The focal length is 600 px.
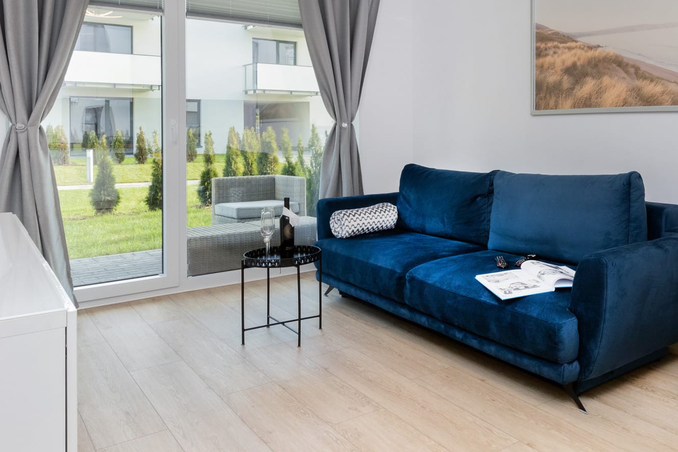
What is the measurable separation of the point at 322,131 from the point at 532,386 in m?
2.87

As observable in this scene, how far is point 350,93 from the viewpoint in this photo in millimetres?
4823

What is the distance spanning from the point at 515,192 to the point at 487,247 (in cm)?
43

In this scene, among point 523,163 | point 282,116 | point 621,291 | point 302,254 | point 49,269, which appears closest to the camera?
point 49,269

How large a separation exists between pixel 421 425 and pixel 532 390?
23.4 inches

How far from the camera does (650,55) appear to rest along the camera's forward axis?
9.98 feet

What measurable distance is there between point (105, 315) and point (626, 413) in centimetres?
316

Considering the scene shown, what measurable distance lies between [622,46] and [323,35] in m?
2.33

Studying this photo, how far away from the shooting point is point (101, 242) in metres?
4.40

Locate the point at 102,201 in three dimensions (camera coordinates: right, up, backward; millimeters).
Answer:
(-1487, 192, -4320)

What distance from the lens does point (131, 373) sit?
3.23 meters

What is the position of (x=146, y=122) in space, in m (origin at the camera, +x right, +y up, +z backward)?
(-1.27, 0.73, -4.36)

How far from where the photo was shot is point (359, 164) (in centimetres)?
494

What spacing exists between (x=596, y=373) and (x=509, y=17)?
263 cm

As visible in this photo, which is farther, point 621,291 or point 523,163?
point 523,163

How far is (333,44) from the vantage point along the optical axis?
4676 millimetres

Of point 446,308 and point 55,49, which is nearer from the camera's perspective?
point 446,308

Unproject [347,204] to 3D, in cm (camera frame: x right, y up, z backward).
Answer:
(8, 16, -425)

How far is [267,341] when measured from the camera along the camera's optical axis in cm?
353

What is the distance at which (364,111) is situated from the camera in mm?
5032

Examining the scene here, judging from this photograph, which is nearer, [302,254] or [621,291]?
[621,291]

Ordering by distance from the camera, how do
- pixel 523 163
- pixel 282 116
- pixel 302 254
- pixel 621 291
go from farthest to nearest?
pixel 282 116 → pixel 523 163 → pixel 302 254 → pixel 621 291

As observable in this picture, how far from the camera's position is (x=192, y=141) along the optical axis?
4514mm
